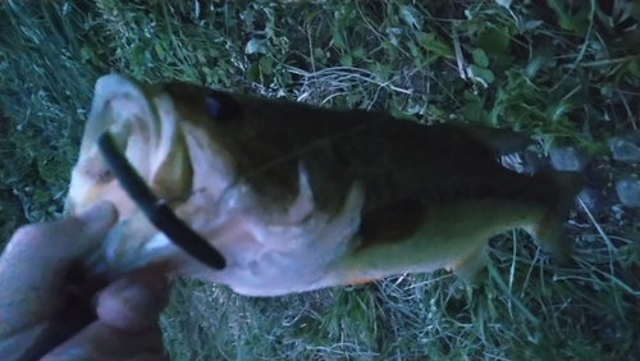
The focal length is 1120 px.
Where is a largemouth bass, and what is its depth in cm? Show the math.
Pixel: (305, 190)
Edge pixels: (74, 167), (566, 216)
Size in the image = √((566 - 74)² + (216 - 167)²) = 494 px
Physical size ≈ 31.1 cm
Depth = focal length × physical size / size in the image = 1120 × 31.1 / 494 = 70.5 cm
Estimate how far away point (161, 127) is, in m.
0.663
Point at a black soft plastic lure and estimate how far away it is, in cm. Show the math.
Pixel: (158, 206)
Edge pixels: (97, 138), (216, 269)
Size in the image = √((216 - 97)² + (269 - 138)²) = 177 px
Physical size ≈ 10.1 cm
Depth = focal length × physical size / size in the image = 1120 × 10.1 / 177 = 63.9 cm
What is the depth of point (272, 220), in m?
0.680
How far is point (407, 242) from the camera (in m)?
0.781
